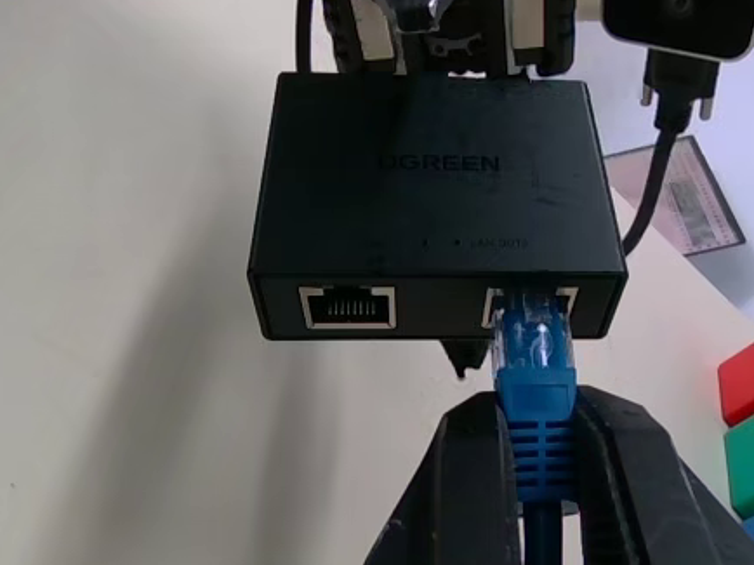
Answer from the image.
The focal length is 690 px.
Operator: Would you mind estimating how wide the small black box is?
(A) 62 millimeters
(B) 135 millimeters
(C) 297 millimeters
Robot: A
